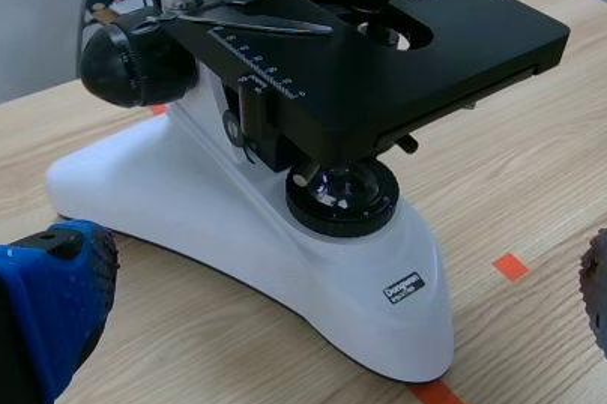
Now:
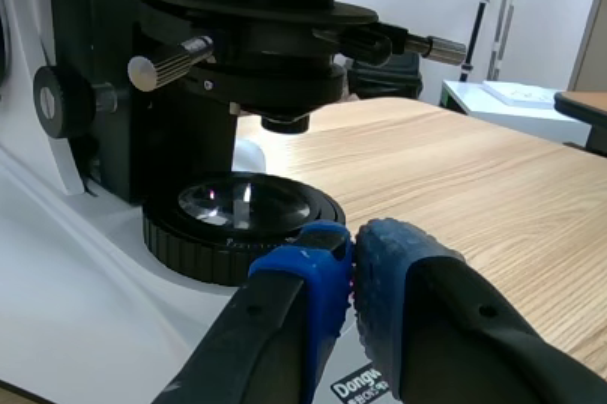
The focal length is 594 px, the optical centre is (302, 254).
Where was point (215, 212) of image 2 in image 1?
[327, 191]
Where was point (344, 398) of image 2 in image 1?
[389, 297]
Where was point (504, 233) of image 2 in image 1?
[542, 134]
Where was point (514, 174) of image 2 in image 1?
[574, 62]
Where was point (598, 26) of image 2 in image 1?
out of view
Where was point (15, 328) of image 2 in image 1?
[218, 242]
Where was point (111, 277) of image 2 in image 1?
[270, 222]
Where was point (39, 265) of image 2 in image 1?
[228, 209]
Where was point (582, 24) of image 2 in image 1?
out of view
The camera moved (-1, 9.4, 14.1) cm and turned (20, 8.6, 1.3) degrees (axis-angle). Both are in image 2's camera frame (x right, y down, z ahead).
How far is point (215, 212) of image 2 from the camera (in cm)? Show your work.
Match in image 1: (327, 191)
Lens distortion: small
Corrected for the turn = (327, 191) rotated by (-20, -8.6, -1.3) degrees = (237, 403)
Parallax in y = 403 - 212 = 191 px
Pixels from centre = 403 - 254 = 149 px
Depth = (focal length * move down - pixels from centre * move ahead) / parallax = (594 * 9.4 - 149 * 14.1) / 191 = (5583.6 - 2100.9) / 191 = 3482.7 / 191 = 18.2 cm
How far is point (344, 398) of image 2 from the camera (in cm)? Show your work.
Match in image 1: (389, 297)
Lens distortion: small
Corrected for the turn = (389, 297) rotated by (-20, -8.6, -1.3) degrees = (306, 518)
Parallax in y = 518 - 398 = 120 px
Pixels from centre = 518 - 254 = 264 px
Depth = (focal length * move down - pixels from centre * move ahead) / parallax = (594 * 9.4 - 264 * 14.1) / 120 = (5583.6 - 3722.4) / 120 = 1861.2 / 120 = 15.5 cm
